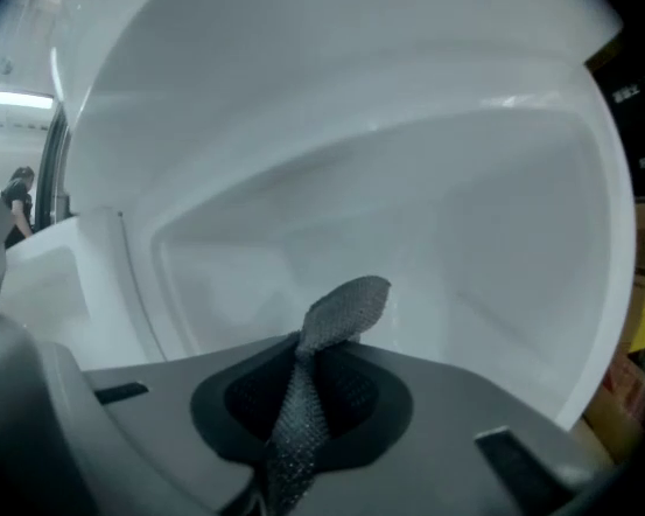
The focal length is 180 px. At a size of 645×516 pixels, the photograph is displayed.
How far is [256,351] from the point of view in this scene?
0.075 m

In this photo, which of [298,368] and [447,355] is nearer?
[298,368]

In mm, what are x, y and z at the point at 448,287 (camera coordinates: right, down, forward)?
(161, 39, 201)

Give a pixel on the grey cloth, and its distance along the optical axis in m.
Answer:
(343, 308), 0.097 m

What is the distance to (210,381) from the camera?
0.154 ft

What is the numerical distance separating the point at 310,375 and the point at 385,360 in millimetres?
46

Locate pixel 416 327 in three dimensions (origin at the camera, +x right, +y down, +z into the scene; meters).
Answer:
(0.126, 0.092, 0.215)

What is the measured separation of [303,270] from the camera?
0.227 metres

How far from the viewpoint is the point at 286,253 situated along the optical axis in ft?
0.734

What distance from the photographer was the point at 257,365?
6.3cm

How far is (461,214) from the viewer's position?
0.600 ft

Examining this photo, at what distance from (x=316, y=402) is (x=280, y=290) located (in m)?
0.160

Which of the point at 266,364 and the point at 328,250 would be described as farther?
the point at 328,250

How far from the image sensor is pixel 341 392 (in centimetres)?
7.7

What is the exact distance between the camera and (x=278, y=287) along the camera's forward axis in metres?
0.228

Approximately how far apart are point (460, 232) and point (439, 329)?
5.06 inches

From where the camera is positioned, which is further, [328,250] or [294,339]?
[328,250]

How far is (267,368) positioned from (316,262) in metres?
0.162
